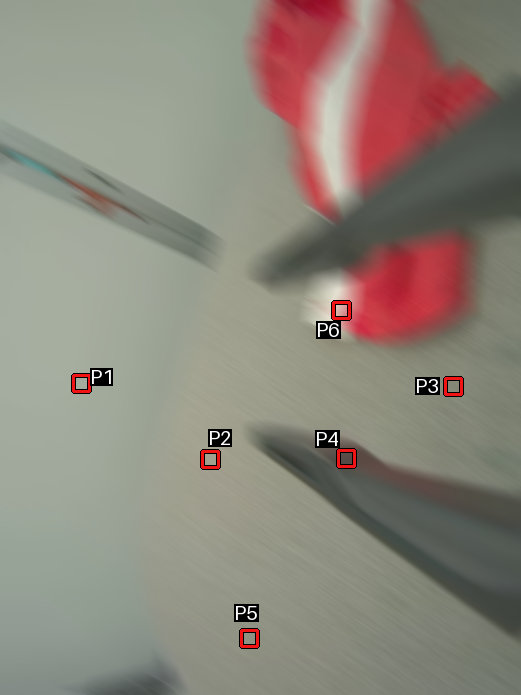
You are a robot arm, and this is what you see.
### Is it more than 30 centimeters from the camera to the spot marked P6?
No.

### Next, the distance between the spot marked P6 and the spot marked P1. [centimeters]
58.1 centimeters.

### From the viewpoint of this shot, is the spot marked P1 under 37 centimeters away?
No.

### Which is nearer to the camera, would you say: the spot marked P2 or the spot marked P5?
The spot marked P5.

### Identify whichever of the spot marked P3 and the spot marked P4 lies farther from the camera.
The spot marked P3.

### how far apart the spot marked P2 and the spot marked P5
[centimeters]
14.1 centimeters.

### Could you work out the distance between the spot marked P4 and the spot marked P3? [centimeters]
12.6 centimeters.

